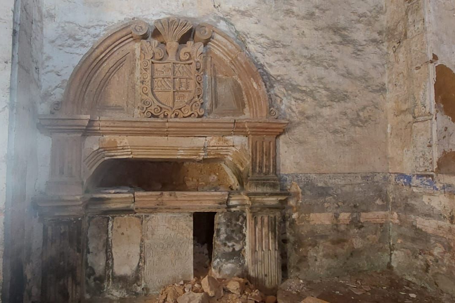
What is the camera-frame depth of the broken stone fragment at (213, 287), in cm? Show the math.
Opposite edges: (201, 279), (221, 296)
True size across the view ≈ 26.2 cm
Size in the image = √((221 - 201)² + (296 - 279)²) = 26 px
Focal length ≈ 300 px
Depth = focal length · true size / size in the image = 300 · 26.2 / 26 = 302.3 cm
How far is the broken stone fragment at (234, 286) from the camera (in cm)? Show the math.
Opposite edges: (225, 285), (245, 285)
True size across the view ≈ 21.0 cm
Size in the image = 245 - 225 = 20 px
Depth = focal length · true size / size in the image = 300 · 21.0 / 20 = 315.0 cm
